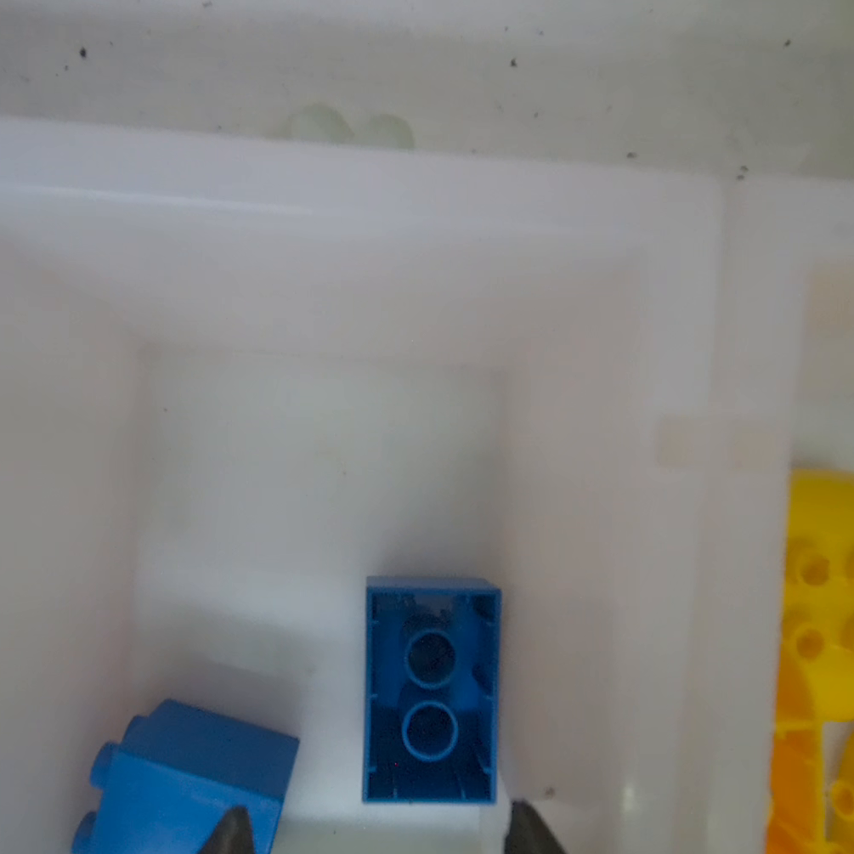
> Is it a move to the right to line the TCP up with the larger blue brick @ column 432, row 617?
yep
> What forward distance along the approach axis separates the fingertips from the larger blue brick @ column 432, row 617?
Something like 4.6 cm.
